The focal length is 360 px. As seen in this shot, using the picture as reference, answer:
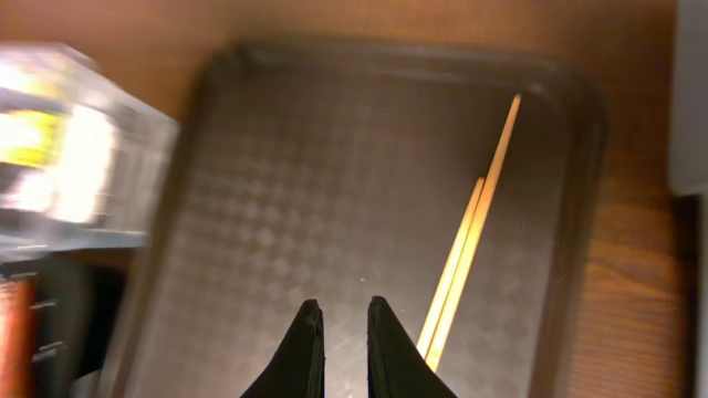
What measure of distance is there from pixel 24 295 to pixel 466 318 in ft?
1.234

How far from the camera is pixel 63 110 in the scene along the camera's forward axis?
0.341 metres

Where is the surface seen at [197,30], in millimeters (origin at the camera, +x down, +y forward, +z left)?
(-150, 320, 138)

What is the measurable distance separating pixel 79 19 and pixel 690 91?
51.8 centimetres

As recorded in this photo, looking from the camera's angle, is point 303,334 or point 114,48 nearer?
point 303,334

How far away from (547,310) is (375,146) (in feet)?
0.489

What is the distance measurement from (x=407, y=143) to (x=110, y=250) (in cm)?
26.6

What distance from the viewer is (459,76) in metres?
0.245

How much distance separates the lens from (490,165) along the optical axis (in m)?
0.232

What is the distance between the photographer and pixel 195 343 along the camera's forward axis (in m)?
0.267

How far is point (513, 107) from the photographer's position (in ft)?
0.766

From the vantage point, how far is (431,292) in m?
0.230

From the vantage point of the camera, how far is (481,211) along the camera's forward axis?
9.01 inches

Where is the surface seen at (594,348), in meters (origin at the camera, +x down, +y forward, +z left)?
(0.087, 0.203, -0.139)

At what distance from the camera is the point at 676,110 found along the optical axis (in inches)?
8.23

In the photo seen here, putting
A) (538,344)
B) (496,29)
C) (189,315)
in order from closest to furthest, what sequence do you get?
(538,344) → (496,29) → (189,315)

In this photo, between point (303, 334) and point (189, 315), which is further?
point (189, 315)

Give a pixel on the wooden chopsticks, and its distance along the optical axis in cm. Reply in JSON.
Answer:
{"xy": [470, 254], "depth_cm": 22.7}
